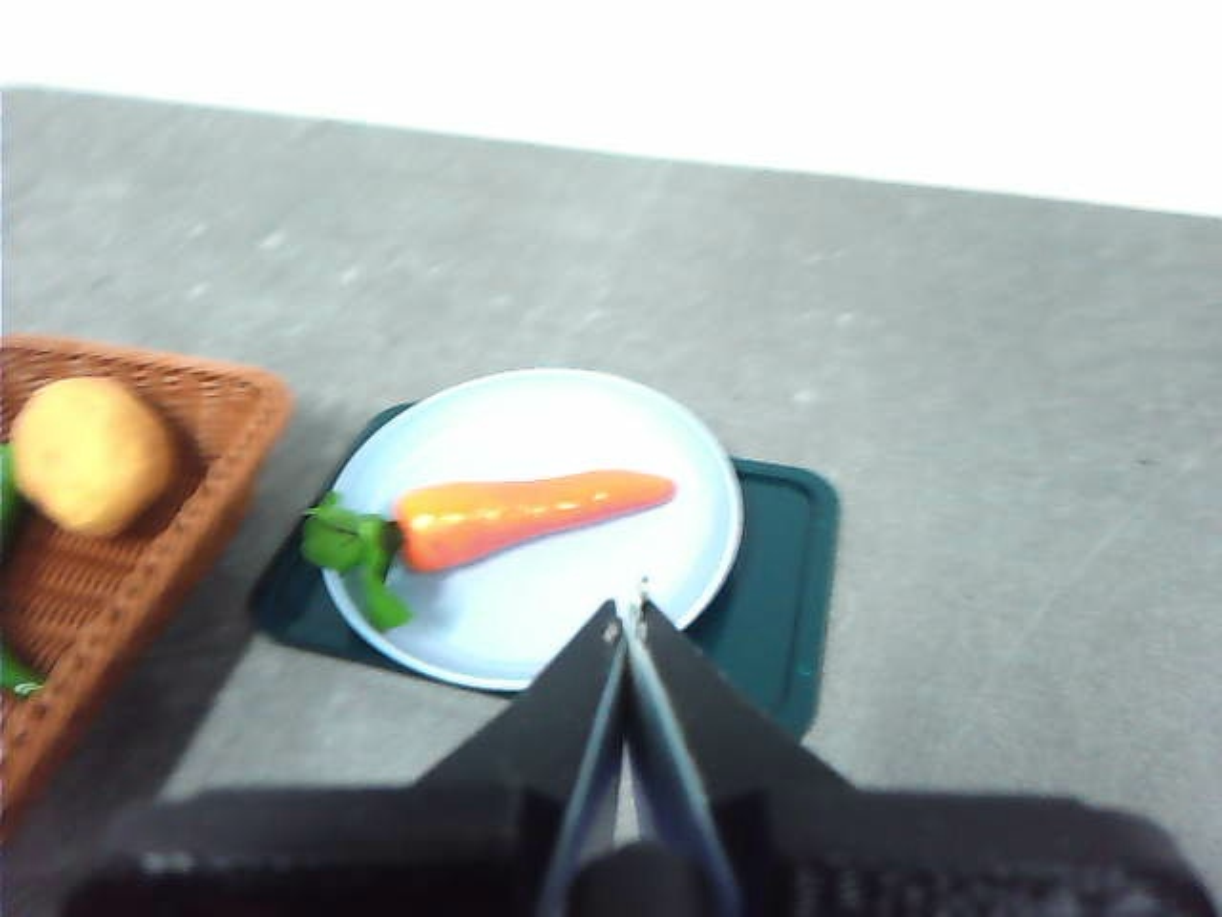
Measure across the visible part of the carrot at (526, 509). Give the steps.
Actual span ≈ 13.4 cm
Edge pixels: (403, 534), (669, 481)
Span in pixels = √((669 - 403)² + (534 - 481)²) = 271 px
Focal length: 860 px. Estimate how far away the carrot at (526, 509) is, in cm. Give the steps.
Depth = focal length × actual span / span in pixels = 860 × 13.4 / 271 = 42.5 cm
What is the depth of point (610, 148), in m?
0.739
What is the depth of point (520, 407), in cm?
48.1
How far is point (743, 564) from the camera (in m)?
0.425
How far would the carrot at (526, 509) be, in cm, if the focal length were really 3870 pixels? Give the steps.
Depth = focal length × actual span / span in pixels = 3870 × 13.4 / 271 = 191.4 cm
